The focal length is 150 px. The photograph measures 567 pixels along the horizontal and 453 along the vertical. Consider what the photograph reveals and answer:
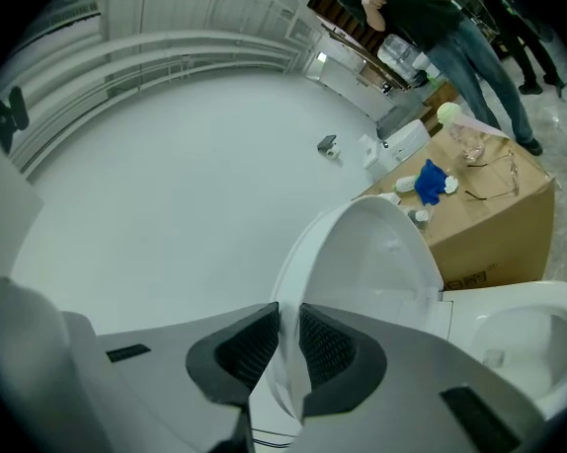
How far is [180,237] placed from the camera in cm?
48.9

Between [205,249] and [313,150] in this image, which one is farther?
[313,150]

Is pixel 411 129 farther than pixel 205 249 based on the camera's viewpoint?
Yes

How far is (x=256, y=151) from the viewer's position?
823 mm

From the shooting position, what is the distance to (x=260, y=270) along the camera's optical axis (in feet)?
1.804

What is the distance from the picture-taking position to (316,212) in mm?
781

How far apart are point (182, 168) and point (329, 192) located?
821 millimetres

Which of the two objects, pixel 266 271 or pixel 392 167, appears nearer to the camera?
pixel 266 271

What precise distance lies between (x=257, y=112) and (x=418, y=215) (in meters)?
1.301

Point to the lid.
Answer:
(369,256)

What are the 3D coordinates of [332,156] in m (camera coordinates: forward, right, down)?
(1.085, 0.383, -0.560)

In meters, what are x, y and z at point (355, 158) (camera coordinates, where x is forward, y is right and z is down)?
(1.288, 0.690, -0.669)

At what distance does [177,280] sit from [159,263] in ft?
0.297

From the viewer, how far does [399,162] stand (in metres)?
1.220

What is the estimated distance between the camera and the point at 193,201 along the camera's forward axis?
0.564m

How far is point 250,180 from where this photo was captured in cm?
71.7

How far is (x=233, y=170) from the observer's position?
0.706 meters

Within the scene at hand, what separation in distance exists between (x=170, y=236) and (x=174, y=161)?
1.298ft
